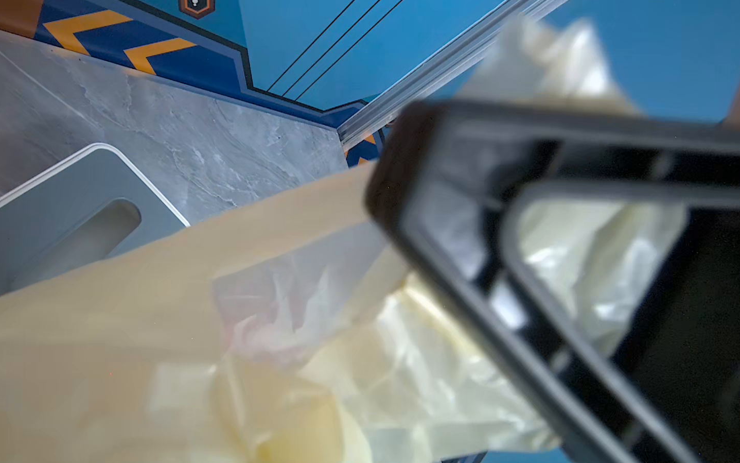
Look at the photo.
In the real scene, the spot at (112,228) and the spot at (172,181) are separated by 0.14 metres, point to point.
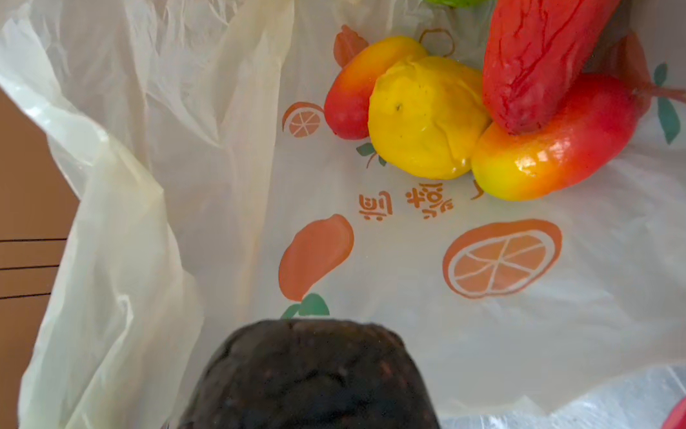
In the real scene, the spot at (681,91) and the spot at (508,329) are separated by 0.12 metres, point to point.
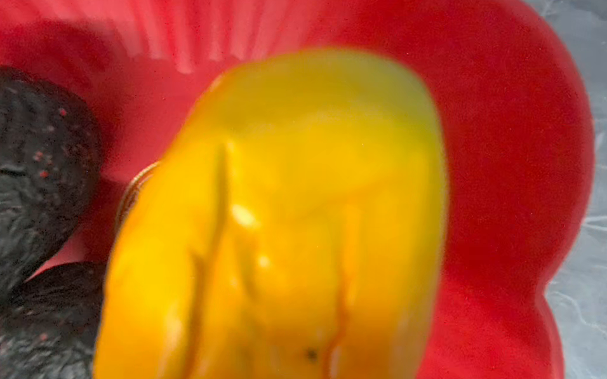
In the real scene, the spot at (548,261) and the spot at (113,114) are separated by 0.16 metres, point to point.
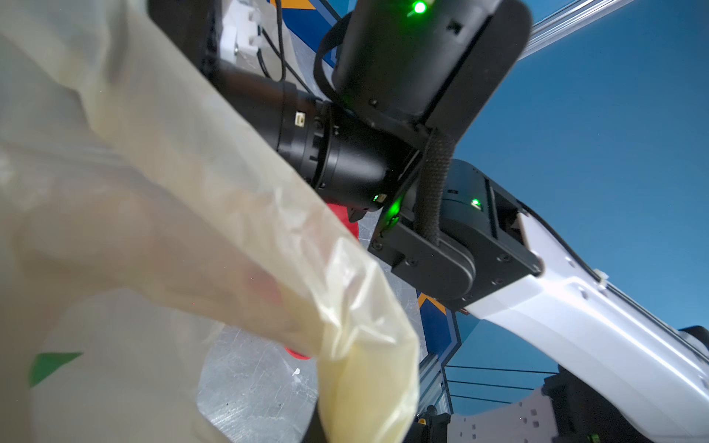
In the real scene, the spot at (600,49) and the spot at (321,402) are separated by 0.89 metres, point to point.
